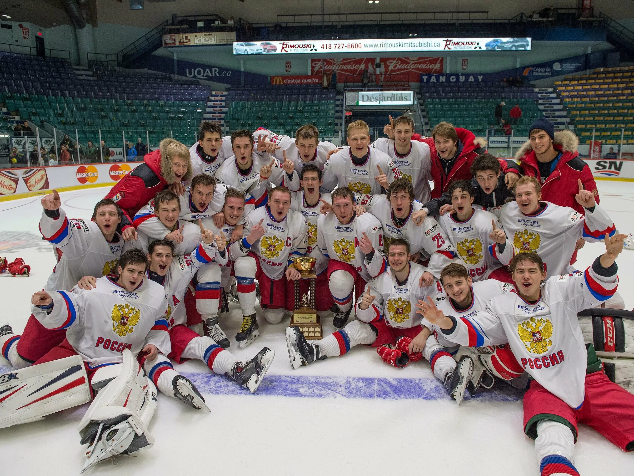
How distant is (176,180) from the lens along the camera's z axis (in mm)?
3948

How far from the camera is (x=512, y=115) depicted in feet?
64.1

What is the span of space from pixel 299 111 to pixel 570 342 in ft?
67.8

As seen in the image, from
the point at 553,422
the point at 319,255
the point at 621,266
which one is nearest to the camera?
the point at 553,422

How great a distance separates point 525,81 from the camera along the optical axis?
964 inches

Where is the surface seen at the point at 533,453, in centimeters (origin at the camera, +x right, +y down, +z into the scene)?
(112, 112, 227)

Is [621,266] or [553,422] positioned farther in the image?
[621,266]

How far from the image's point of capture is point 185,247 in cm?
375

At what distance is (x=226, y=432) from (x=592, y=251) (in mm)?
6013

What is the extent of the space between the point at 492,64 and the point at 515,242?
24815mm

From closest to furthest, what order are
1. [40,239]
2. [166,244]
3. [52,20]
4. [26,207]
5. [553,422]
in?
[553,422] → [166,244] → [40,239] → [26,207] → [52,20]

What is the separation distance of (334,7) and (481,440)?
2655 centimetres

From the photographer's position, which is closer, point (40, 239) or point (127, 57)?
point (40, 239)

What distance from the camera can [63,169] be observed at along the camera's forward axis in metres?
13.3

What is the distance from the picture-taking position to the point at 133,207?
12.9ft

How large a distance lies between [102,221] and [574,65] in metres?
27.7

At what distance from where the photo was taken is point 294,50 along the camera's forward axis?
931 inches

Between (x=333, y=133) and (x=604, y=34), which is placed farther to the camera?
(x=604, y=34)

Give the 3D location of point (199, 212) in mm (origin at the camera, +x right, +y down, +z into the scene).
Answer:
(-1072, -233, 3995)

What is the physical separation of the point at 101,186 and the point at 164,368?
44.7 ft

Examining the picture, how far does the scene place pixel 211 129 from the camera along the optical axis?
4306 mm

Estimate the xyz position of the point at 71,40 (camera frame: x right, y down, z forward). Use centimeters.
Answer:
(-1281, -1027, 2276)

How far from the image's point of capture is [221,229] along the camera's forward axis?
3.98 metres
